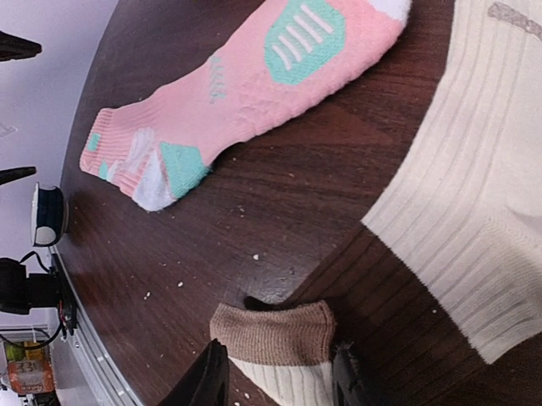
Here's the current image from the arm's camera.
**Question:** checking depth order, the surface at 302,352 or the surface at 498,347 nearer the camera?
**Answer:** The surface at 498,347

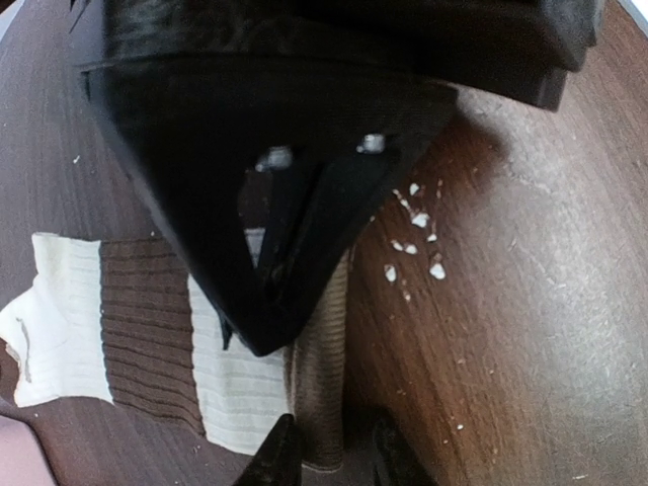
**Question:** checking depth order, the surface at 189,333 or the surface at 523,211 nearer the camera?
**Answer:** The surface at 523,211

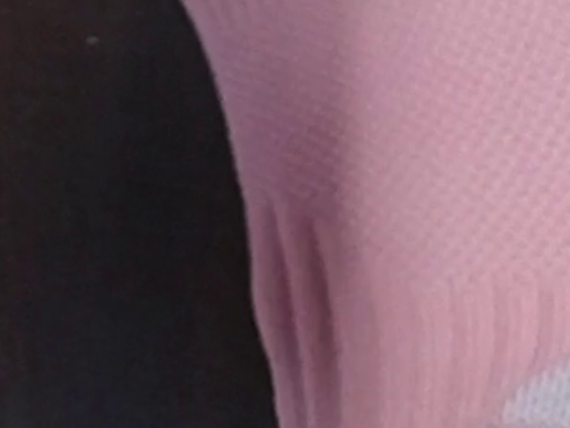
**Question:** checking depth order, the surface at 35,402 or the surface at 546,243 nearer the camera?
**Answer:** The surface at 546,243

